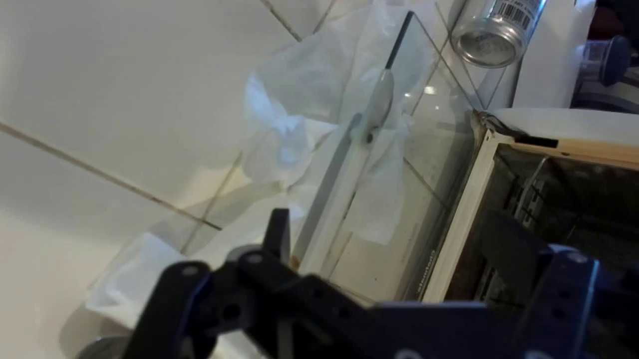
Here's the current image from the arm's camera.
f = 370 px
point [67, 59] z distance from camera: 5.4 inches
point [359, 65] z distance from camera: 8.8 inches
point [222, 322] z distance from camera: 4.5 inches
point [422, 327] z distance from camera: 3.5 inches
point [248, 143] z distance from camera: 7.5 inches
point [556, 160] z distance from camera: 11.9 inches
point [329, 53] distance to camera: 8.5 inches
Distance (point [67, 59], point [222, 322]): 4.5 inches
